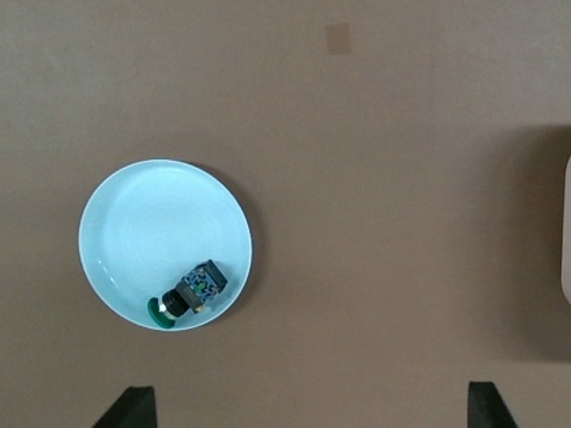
Give an estimate of the distance between the surface at [515, 224] and the surface at [393, 297]. Give it in millimetres. No need to be exact. Digits only.
Answer:
151
what depth is the surface at [552, 130] at
Give it in millimetres. No need to be exact. Digits only.
Answer:
504
Let me check the distance from the surface at [552, 130] to the surface at [401, 266]. Give it in millimetres. No need to be exact. Digits only.
Answer:
209
How far apart are the surface at [187, 157] and the surface at [211, 171] in real space, point to point (millimetres)? No need to be exact. Digits only.
Answer:
30
What's the depth to the surface at [187, 157] (millimetres)? No need to be exact. Digits only.
Answer:
572
Need depth of the surface at [211, 171] from the camera. Give it in millimetres. No need to be exact. Digits only.
Answer:
570
What depth does the camera see the surface at [393, 297] at (millimetres)? No need to be exact. Digits only.
Answer:
561
Depth to the surface at [44, 211], please. Give it in millimetres. No need to be exact. Digits only.
Answer:
610
